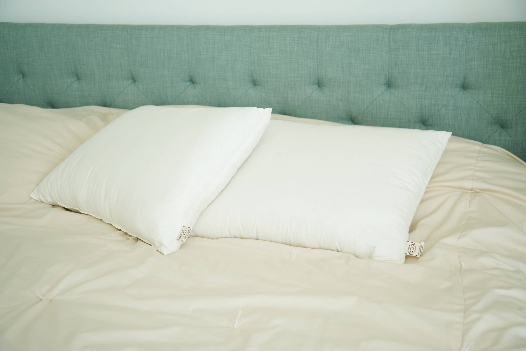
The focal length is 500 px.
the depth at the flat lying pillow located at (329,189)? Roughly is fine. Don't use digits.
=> Forty-six inches
